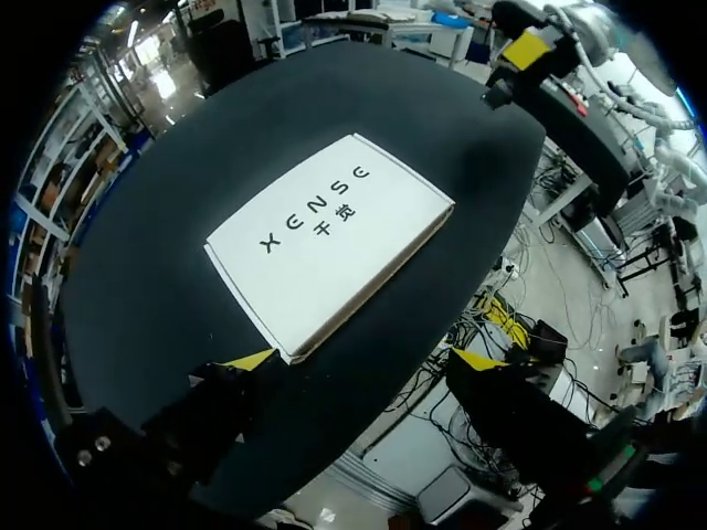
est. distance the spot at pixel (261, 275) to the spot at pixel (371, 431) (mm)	898
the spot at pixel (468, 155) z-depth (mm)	282
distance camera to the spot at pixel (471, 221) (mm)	244
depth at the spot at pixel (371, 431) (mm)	791
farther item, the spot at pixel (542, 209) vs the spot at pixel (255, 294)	spot at pixel (542, 209)
